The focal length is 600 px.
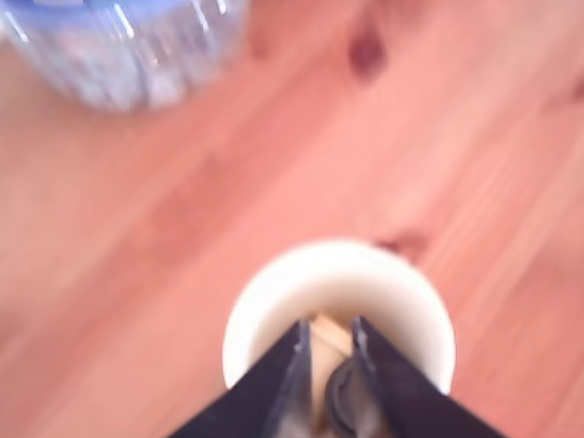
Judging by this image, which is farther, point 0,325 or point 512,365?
point 0,325

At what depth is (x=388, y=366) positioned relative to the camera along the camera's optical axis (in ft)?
0.337

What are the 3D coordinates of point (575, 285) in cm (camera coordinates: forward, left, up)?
(30.3, -14.3, -3.3)

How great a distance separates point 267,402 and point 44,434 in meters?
0.243

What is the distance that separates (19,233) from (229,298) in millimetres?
130

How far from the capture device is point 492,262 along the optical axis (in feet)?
1.027

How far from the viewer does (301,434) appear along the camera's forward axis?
0.106m

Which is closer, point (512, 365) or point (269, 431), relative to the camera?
point (269, 431)

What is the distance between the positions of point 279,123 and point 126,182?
9.8 cm

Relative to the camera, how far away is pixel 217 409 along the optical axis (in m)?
0.090

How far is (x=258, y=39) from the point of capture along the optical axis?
1.327ft

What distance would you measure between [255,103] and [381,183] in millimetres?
97

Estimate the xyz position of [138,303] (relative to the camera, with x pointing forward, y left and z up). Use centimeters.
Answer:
(32.0, 8.1, -4.5)

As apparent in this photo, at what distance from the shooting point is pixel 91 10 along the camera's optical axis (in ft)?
0.987

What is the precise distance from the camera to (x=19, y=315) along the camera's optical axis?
0.323 m

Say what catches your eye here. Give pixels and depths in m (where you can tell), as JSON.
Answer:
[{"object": "dark capsule", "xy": [345, 398]}, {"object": "beige capsule", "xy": [330, 334], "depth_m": 0.262}]

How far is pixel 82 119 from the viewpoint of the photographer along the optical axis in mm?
384

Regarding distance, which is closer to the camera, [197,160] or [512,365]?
[512,365]
